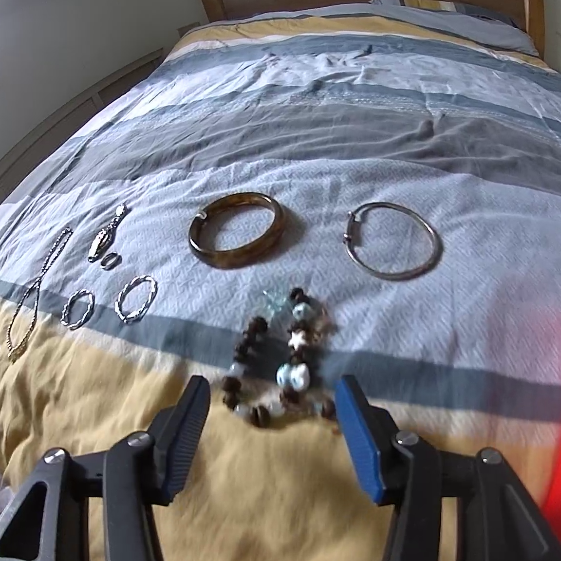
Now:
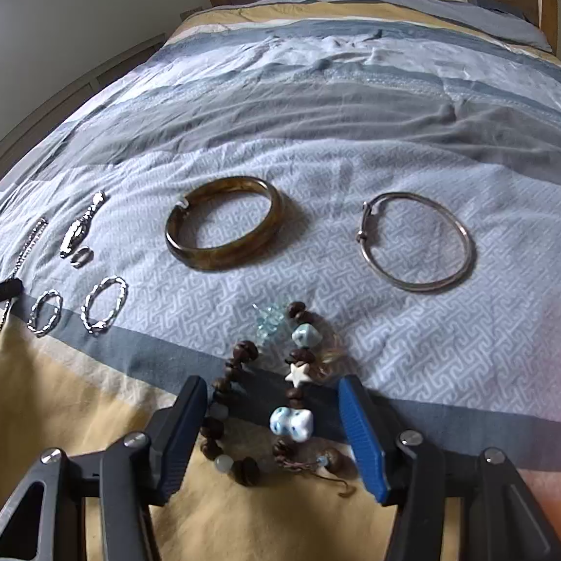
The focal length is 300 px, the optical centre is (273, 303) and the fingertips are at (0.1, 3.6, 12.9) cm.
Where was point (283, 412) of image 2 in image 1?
[286, 368]
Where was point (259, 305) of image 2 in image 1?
[268, 291]
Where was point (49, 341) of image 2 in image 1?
[85, 331]
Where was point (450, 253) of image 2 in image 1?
[419, 249]
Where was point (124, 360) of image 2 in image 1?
[158, 339]
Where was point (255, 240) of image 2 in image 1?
[263, 243]
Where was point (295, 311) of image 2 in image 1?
[295, 294]
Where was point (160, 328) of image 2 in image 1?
[189, 312]
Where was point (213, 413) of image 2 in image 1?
[233, 373]
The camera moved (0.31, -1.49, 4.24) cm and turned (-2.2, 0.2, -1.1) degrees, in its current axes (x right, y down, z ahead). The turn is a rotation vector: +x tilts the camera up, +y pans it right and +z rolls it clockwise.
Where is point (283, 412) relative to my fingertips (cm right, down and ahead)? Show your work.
In image 1: (286, 368)
Lens distortion: small
Without the rotation = (286, 368) rotated by (2.2, -0.2, 1.1) degrees = (284, 356)
Disparity in y = 356 - 412 = -56 px
Pixels from centre = 356 - 303 = 53 px
Depth = (focal length * move down - pixels from centre * move ahead) / disparity = (300 * (-1.49) - 53 * 4.24) / (-56) = (-447 - 224.72) / (-56) = -671.72 / (-56) = 12.0 cm
Right of the camera ~ 0.4 cm
Down from the camera ~ 4.6 cm
From the fingertips = (right, down, depth) - fingertips = (0.4, 4.6, 12.0) - (0.1, 3.6, 12.9) = (0.3, 1.0, -0.9) cm
Would the fingertips close on that exact spot? yes
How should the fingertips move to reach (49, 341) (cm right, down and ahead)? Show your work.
In image 1: (85, 331)
Lens distortion: too large to triangulate
Estimated depth ~ 16.8 cm
Right of the camera ~ -15.8 cm
Down from the camera ~ 2.7 cm
From the fingertips = (right, down, depth) - fingertips = (-15.8, 2.7, 16.8) - (0.1, 3.6, 12.9) = (-15.9, -0.9, 3.9) cm
Would the fingertips close on that exact spot? no
